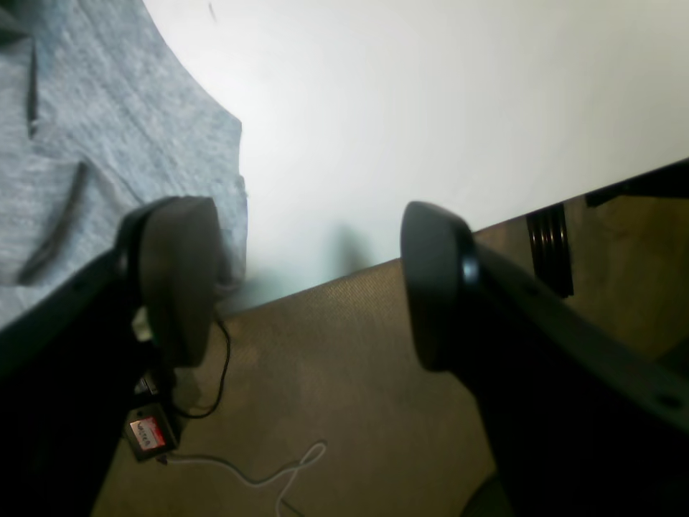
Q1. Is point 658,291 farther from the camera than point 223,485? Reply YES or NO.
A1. YES

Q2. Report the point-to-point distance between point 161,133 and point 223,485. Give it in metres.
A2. 1.245

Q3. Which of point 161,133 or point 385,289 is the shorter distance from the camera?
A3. point 161,133

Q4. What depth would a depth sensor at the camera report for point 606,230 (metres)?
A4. 1.309

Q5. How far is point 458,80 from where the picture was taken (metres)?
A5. 0.182

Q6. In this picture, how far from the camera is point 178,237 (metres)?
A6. 0.084

